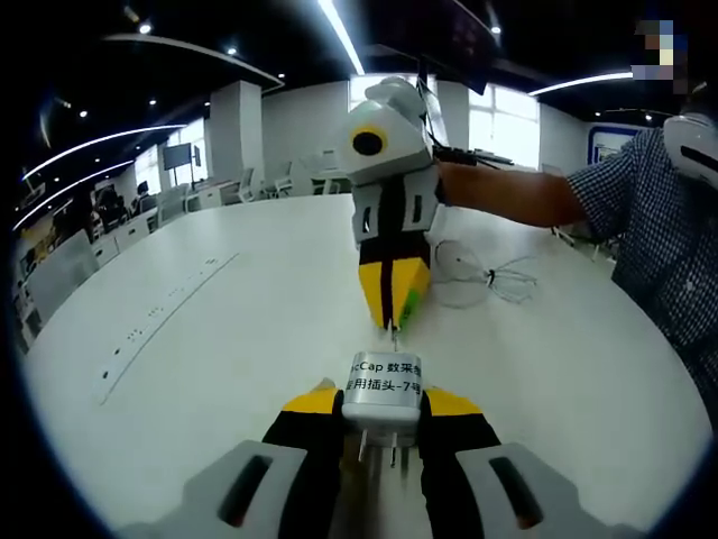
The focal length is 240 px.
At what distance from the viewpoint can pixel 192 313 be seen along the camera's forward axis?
0.19 metres

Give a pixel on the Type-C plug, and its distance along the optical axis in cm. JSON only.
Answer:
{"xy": [395, 330], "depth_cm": 17.1}

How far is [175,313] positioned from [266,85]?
16.216ft

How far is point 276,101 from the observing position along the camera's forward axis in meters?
3.52

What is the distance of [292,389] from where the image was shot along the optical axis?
5.03 inches

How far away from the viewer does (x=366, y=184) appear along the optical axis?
0.694ft

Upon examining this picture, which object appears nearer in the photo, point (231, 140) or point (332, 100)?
point (231, 140)

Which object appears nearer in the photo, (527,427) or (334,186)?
(527,427)

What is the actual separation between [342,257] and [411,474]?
9.57 inches

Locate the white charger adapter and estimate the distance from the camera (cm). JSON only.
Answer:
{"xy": [383, 395], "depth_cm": 8.7}

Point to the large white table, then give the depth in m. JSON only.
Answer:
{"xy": [202, 337], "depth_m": 0.161}

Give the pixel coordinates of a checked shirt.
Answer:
(662, 225)

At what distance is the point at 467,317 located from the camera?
183 mm

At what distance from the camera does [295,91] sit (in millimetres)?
3419

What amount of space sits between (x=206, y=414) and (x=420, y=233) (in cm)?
19.6

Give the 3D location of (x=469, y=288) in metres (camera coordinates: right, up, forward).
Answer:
(0.094, -0.012, 0.221)

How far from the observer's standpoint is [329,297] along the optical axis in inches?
8.49

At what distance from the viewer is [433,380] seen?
5.25 inches

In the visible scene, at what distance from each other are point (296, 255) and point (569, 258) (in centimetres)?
40.6

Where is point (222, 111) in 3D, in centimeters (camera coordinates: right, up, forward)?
(-250.8, 271.6, 260.2)

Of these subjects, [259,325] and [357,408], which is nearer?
[357,408]
